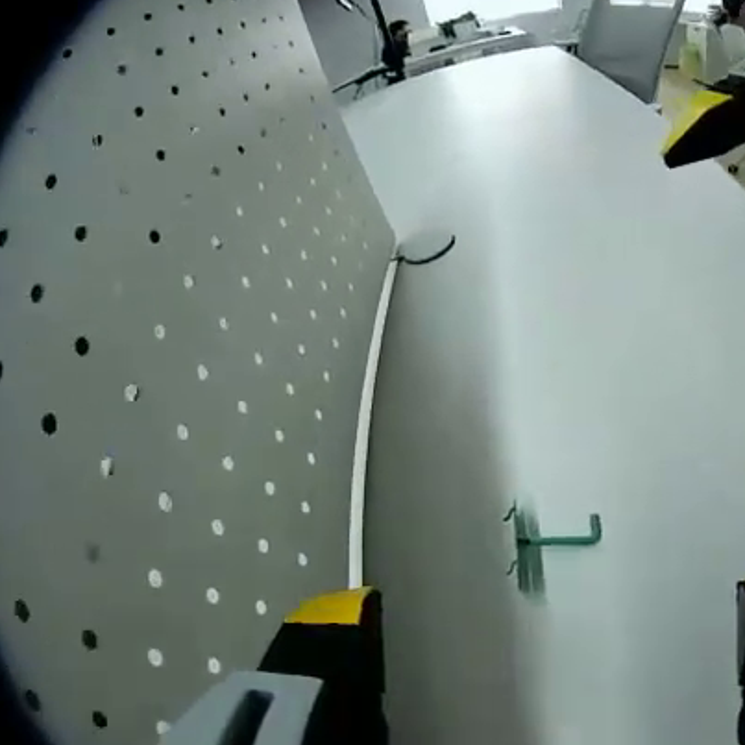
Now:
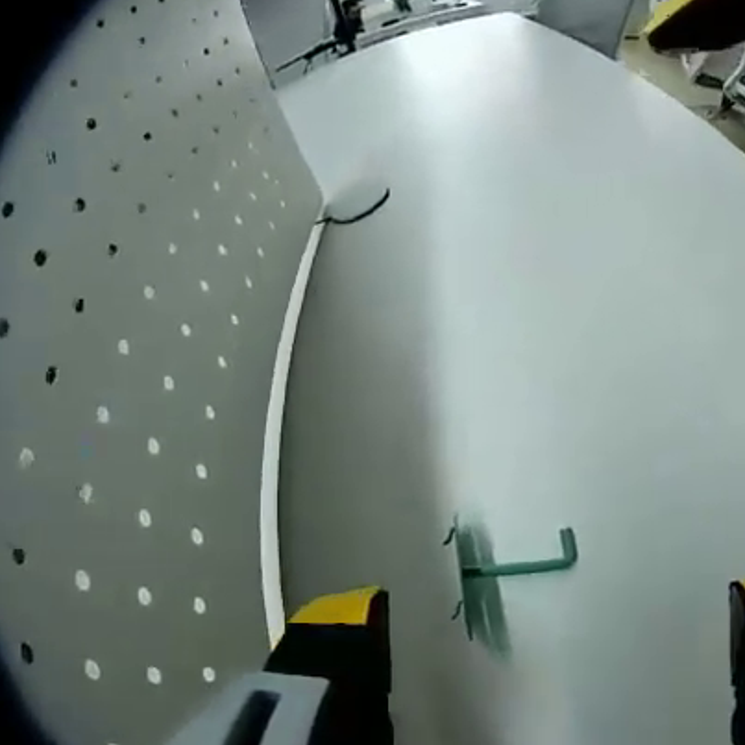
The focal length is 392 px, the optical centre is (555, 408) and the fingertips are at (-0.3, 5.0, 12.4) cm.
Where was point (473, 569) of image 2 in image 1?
[524, 539]
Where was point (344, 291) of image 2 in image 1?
[420, 326]
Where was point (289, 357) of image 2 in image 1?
[373, 387]
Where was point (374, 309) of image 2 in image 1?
[447, 343]
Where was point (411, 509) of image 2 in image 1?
[477, 493]
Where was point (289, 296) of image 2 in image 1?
[372, 329]
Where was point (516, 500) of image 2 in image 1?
[560, 490]
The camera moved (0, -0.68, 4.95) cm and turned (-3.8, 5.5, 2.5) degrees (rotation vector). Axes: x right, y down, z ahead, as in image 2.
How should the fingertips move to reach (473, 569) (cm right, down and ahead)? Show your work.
Same point in image 1: (524, 539)
Lens distortion: too large to triangulate
Depth by eye ~ 12.5 cm
Right of the camera ~ -2.8 cm
Down from the camera ~ 5.5 cm
Offset = (right, down, depth) - fingertips = (-2.8, 5.5, 12.5) - (-0.3, 5.0, 12.4) = (-2.5, 0.5, 0.1) cm
Would the fingertips close on that exact spot? maybe
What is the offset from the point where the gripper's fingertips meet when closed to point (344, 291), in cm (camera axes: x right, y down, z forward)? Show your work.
Same point in image 1: (420, 326)
Lens distortion: too large to triangulate
Depth by eye ~ 20.4 cm
Right of the camera ~ -12.7 cm
Down from the camera ~ -7.1 cm
Offset = (right, down, depth) - fingertips = (-12.7, -7.1, 20.4) - (-0.3, 5.0, 12.4) = (-12.4, -12.1, 8.0) cm
Would the fingertips close on that exact spot? no
